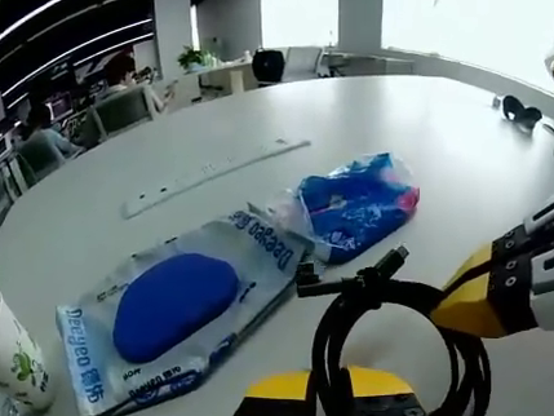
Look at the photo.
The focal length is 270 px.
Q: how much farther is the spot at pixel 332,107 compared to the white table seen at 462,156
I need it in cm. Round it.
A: Approx. 24 cm
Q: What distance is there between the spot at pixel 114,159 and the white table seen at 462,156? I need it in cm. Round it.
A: Approx. 70 cm
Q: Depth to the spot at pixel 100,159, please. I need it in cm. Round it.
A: Approx. 58 cm
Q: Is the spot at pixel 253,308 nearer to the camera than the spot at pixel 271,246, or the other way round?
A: The spot at pixel 253,308
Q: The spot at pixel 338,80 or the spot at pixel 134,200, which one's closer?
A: The spot at pixel 134,200
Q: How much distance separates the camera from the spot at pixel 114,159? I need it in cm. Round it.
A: Approx. 55 cm
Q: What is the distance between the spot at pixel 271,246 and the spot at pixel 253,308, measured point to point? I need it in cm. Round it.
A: Approx. 5 cm
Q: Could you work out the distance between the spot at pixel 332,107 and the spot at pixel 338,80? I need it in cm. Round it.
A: Approx. 49 cm
